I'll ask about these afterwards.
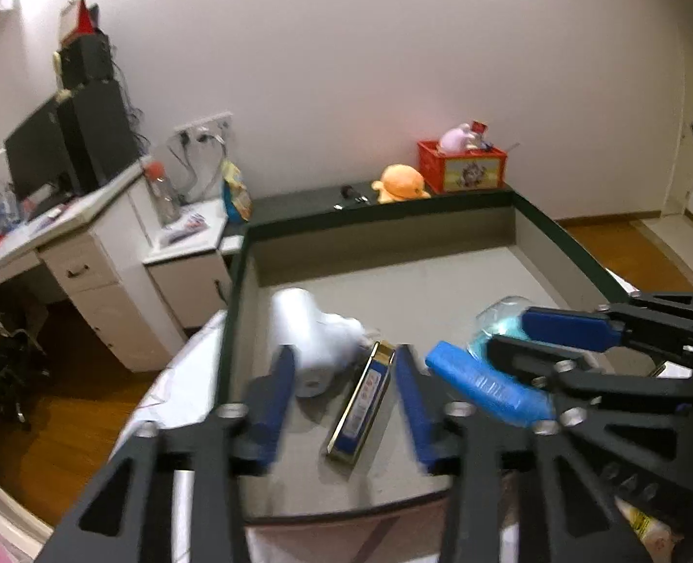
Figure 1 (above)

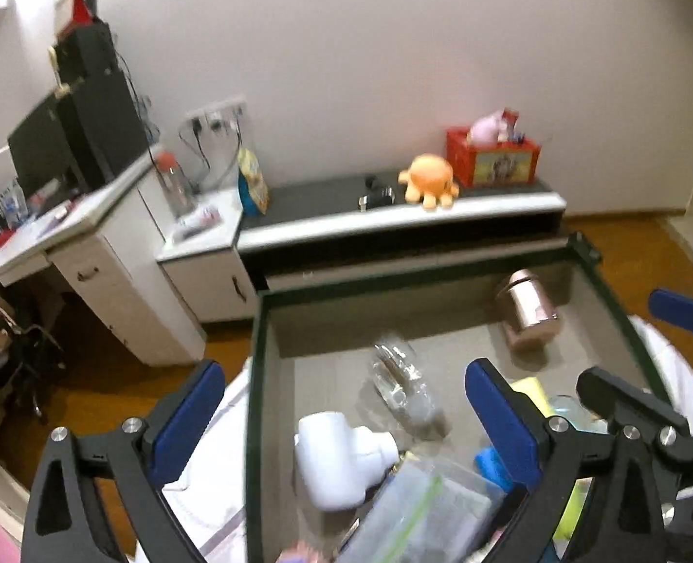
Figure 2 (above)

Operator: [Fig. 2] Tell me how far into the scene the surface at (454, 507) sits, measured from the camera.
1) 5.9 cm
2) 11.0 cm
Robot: 2
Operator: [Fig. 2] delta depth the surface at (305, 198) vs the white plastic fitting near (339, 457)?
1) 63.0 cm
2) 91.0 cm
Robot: 2
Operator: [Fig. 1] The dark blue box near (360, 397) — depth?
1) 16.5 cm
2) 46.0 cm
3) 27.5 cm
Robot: 1
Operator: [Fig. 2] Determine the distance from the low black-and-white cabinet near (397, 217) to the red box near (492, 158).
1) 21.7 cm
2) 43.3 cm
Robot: 2
